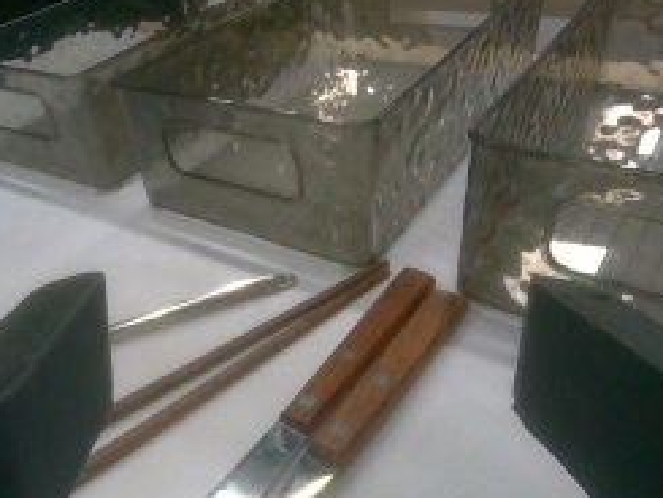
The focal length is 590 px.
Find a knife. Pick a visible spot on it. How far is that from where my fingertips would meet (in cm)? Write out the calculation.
Where the fingertips would meet: pixel (305, 302), depth ≈ 11.2 cm
Knife: pixel (377, 396), depth ≈ 20.8 cm
Forward = object depth - fingertip depth = 20.8 - 11.2 = 9.6 cm
Right of the fingertips ≈ 3.3 cm
Down from the fingertips ≈ 3.9 cm
Straight-line distance = √(forward² + right² + down²) = √(9.6² + 3.3² + 3.9²) = 10.9 cm
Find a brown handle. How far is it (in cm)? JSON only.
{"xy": [350, 426], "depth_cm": 20.0}
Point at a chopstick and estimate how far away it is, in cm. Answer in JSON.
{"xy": [301, 318], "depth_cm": 26.1}
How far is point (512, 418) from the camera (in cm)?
20.8
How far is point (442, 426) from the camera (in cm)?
21.0
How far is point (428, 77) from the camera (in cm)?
26.4
